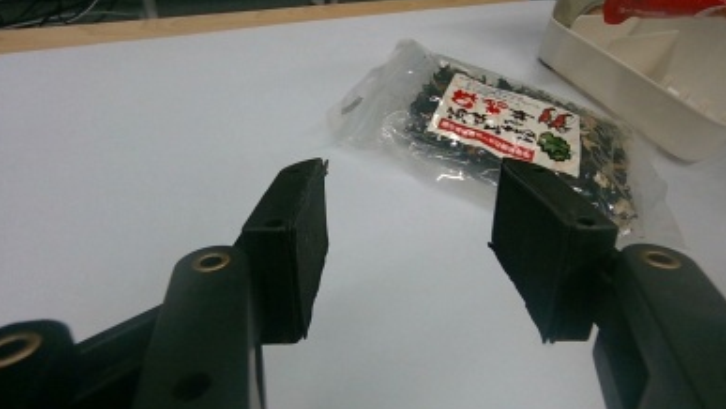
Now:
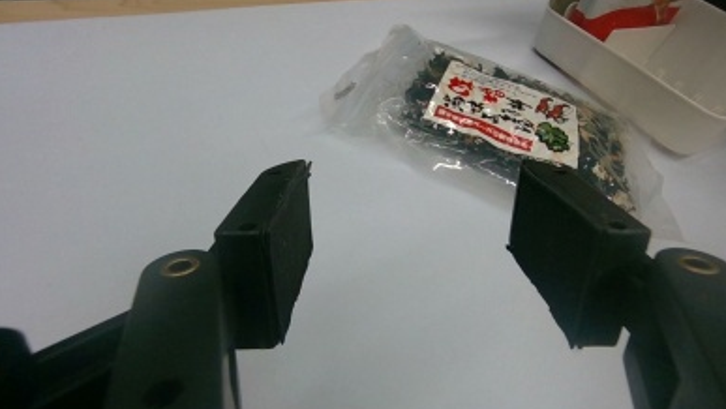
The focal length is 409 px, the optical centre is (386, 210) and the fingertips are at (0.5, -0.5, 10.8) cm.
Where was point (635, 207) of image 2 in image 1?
[637, 214]
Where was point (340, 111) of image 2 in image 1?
[346, 125]
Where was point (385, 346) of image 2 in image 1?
[391, 350]
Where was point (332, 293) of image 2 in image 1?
[343, 299]
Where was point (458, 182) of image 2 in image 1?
[461, 193]
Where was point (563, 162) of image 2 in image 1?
[564, 171]
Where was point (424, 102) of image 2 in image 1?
[428, 115]
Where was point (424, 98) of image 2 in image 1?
[428, 111]
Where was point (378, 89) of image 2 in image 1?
[383, 103]
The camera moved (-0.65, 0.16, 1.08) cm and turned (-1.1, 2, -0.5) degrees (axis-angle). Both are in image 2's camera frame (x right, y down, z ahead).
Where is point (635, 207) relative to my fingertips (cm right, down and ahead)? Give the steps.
In image 1: (637, 214)
Lens distortion: small
Without the rotation = (637, 214) rotated by (1.1, -2, 0.5) degrees = (618, 208)
Parallax in x = 618 - 635 = -17 px
Pixels from centre = 618 - 386 = 232 px
Depth = (focal length · move right - pixels from centre · move ahead) / parallax = (409 · (-0.65) - 232 · 1.08) / (-17) = (-265.85 - 250.56) / (-17) = -516.41 / (-17) = 30.4 cm
Right of the camera ≈ 18.7 cm
Down from the camera ≈ -0.3 cm
From the fingertips = (right, down, depth) - fingertips = (18.7, -0.3, 30.4) - (0.5, -0.5, 10.8) = (18.2, 0.2, 19.6) cm
Between the fingers? no
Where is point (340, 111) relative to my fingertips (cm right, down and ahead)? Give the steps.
In image 1: (346, 125)
Lens distortion: small
Without the rotation = (346, 125) rotated by (1.1, -2, 0.5) degrees = (332, 116)
Parallax in x = 332 - 340 = -8 px, too small to triangulate
Depth by eye ≈ 31.0 cm
Right of the camera = (x - centre x) · depth / focal length = (340 - 386) · 31.0 / 409 = -3.5 cm
Down from the camera = (y - centre y) · depth / focal length = (111 - 210) · 31.0 / 409 = -7.5 cm
From the fingertips = (right, down, depth) - fingertips = (-3.5, -7.5, 31.0) - (0.5, -0.5, 10.8) = (-4.0, -7.0, 20.2) cm
Between the fingers? no
